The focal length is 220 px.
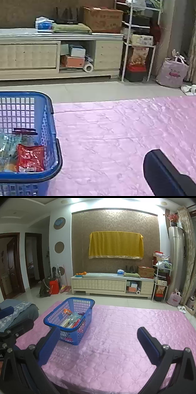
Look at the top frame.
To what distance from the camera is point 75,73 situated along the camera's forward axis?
5.531 feet

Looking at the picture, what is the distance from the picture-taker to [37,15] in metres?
1.647

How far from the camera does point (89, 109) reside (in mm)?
614

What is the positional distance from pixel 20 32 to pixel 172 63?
4.057ft

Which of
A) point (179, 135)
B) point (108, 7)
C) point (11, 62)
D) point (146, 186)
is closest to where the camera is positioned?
point (146, 186)

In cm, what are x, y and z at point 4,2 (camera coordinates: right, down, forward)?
(-71.1, -75.6, 151.0)

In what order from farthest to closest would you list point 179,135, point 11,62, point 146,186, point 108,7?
1. point 108,7
2. point 11,62
3. point 179,135
4. point 146,186

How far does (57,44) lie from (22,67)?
308mm

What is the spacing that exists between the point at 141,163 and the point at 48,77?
1.291 m

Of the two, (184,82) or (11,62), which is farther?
(184,82)

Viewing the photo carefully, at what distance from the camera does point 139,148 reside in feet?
1.624

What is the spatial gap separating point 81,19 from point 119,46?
15.65 inches

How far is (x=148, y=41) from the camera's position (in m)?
1.722

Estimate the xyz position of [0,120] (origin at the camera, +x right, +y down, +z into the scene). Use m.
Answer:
(-0.204, 0.051, 0.434)

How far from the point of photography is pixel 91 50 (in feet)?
5.546

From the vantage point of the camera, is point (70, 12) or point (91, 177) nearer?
point (91, 177)

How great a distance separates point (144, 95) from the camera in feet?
5.466

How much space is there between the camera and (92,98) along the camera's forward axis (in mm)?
1504

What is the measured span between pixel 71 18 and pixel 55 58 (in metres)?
0.425

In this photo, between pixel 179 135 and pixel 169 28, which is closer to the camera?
pixel 179 135

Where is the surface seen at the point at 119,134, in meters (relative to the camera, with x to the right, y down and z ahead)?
(0.055, 0.088, 0.535)

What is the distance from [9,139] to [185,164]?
0.377 meters

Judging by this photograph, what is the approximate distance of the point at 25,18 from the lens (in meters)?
1.626
